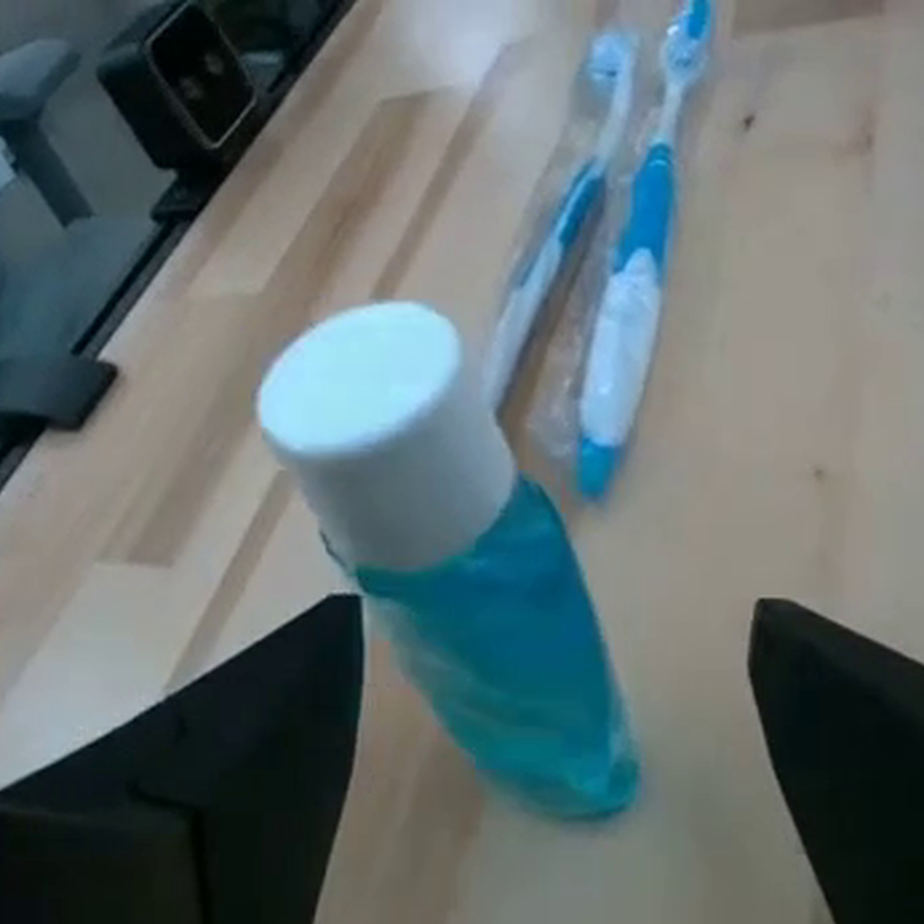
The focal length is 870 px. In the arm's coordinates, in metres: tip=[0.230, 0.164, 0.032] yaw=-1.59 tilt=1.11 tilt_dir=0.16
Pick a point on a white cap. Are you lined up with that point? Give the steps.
White cap: at (396, 449)
Going straight down, the gripper lands at: (561, 631)
Offset right in the image ≈ -0.005 m
Offset up in the image ≈ -0.004 m
Image right, in the arm's axes = (cos(yaw), sin(yaw)) = (cos(-1.59), sin(-1.59)) = (-0.019, -1.000)
Image up, in the arm's axes = (-sin(yaw), cos(yaw)) = (1.000, -0.019)
Move = offset right × image right + offset up × image up = -0.005 × (-0.019, -1.000) + (-0.004) × (1.000, -0.019) = (-0.004, 0.005) m
Goal = tip + move = (0.230, 0.164) + (-0.004, 0.005) = (0.226, 0.169) m
Length of the move = √((-0.004)² + 0.005²) = 0.006 m
Lined up (within 0.02 m)? 0.006 < 0.02, so yes
